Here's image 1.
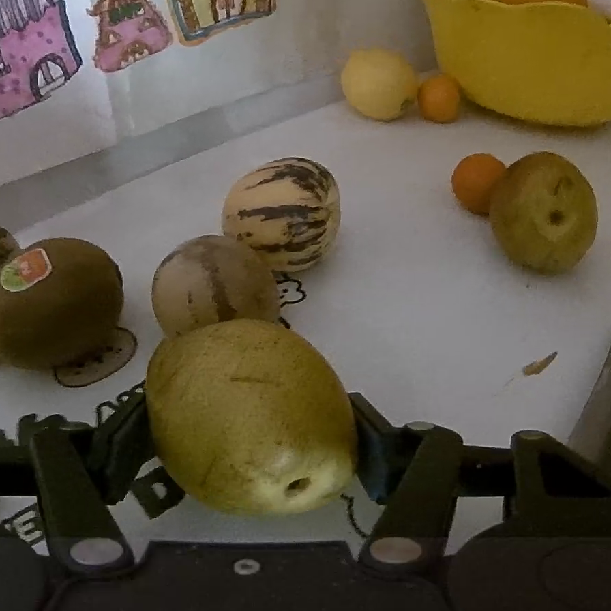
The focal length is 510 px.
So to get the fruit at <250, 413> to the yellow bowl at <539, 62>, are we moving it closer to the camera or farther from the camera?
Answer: farther
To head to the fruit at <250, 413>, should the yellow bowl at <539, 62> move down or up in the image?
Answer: down
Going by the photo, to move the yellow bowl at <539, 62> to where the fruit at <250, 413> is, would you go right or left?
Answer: left
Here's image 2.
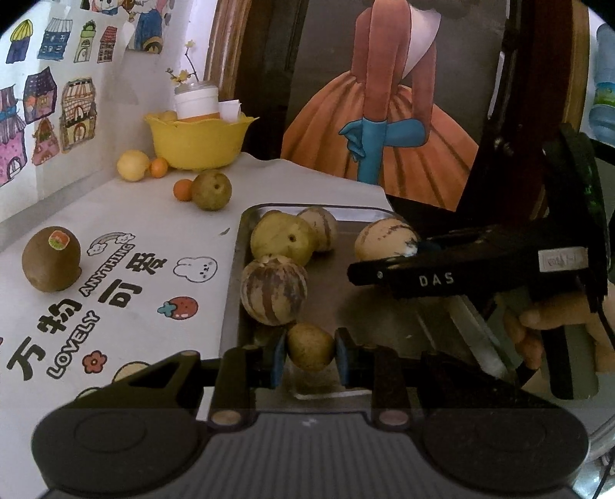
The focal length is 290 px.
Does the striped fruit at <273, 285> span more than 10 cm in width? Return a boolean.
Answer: false
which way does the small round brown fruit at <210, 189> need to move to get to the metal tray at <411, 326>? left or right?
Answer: right
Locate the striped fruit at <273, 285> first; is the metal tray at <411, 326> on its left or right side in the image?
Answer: right
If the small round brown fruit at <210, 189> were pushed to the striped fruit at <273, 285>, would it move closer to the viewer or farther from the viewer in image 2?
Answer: closer
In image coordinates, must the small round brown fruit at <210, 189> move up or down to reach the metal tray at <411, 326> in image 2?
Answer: down
